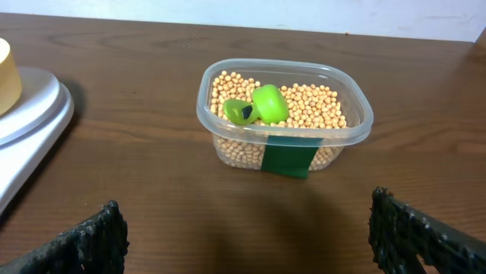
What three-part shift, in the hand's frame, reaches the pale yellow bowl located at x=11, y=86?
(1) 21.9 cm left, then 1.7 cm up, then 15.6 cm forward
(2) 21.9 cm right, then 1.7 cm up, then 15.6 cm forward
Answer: 1
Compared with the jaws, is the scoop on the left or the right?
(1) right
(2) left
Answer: 1
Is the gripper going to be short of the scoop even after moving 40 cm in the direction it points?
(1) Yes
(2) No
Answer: 2
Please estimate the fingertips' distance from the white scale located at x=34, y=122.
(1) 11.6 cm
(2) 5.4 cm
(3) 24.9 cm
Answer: 3
